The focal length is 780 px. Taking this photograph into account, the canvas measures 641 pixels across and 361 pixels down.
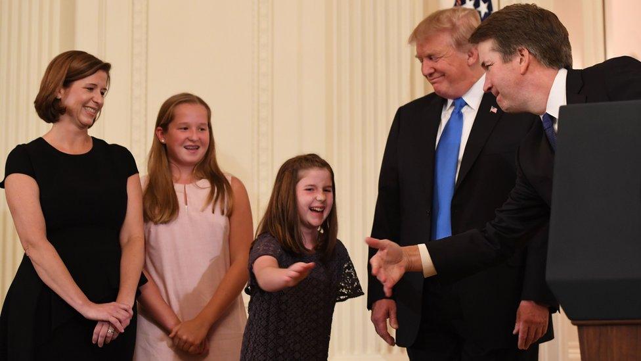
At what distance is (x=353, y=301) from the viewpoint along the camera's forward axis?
174 inches

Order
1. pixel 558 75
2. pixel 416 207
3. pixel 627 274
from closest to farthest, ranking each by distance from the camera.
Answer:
pixel 627 274 → pixel 558 75 → pixel 416 207

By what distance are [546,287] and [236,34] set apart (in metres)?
2.74

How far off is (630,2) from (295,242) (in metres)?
2.99

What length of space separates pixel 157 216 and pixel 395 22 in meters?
2.15

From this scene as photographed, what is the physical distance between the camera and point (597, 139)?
1256mm

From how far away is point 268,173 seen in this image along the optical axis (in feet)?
15.1

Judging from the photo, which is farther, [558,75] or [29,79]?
[29,79]

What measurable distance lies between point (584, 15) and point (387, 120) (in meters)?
1.41

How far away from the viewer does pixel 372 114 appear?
4.60 meters

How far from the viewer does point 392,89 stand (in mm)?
4617

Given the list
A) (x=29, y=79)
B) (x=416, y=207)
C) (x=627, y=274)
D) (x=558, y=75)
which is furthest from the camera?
(x=29, y=79)

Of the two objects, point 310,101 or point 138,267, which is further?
point 310,101

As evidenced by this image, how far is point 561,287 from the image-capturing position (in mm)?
1209

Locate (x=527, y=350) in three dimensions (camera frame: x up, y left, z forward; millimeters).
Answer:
(-589, -717, 2709)

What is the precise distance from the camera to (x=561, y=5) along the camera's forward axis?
15.9 feet

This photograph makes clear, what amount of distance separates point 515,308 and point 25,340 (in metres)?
1.70

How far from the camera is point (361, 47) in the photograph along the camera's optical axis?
465 cm

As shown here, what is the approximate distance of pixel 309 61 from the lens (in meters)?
4.70

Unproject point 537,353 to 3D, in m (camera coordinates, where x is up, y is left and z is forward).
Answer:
(-0.61, -0.77, 2.78)

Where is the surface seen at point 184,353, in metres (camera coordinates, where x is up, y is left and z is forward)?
(-0.67, 0.53, 3.05)

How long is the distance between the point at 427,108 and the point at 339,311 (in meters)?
1.73

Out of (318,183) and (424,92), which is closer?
(318,183)
